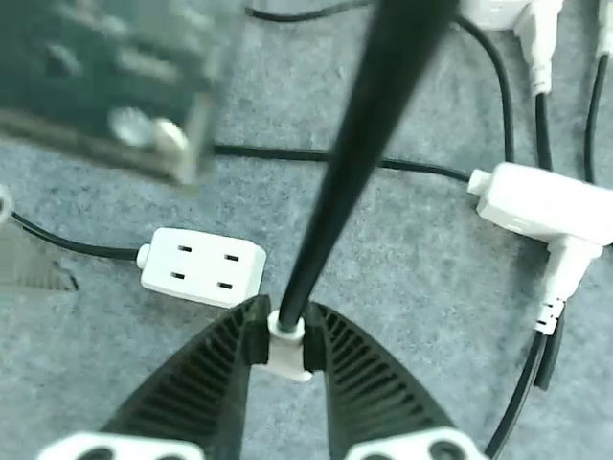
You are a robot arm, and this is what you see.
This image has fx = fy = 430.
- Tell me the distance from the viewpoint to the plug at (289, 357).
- 12.8 cm
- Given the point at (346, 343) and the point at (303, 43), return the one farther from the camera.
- the point at (303, 43)
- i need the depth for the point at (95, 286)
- 20.4 cm
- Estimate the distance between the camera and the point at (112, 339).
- 19.8 cm
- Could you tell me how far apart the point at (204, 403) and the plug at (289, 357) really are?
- 4.4 cm
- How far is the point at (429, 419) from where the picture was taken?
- 8.2 cm
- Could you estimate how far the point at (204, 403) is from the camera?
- 8.7 cm
